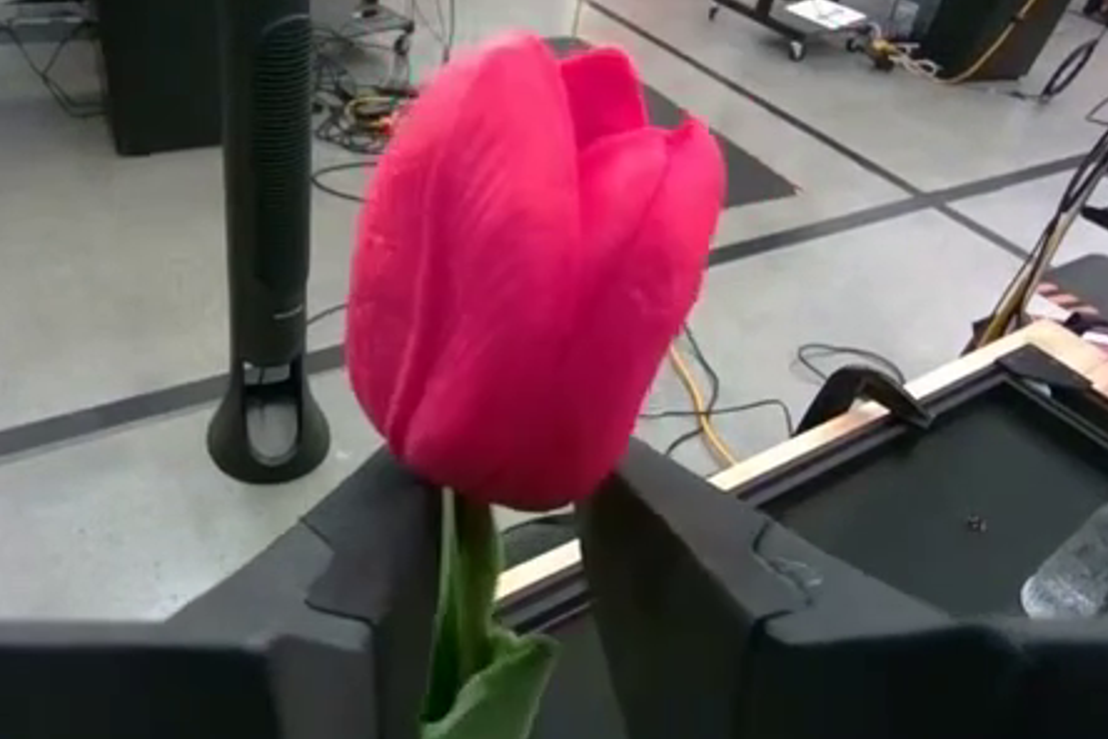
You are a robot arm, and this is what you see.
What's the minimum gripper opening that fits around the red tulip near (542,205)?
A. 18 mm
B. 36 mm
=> B.
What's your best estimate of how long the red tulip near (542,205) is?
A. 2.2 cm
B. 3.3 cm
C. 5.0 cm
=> C.
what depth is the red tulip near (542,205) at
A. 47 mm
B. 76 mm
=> B.
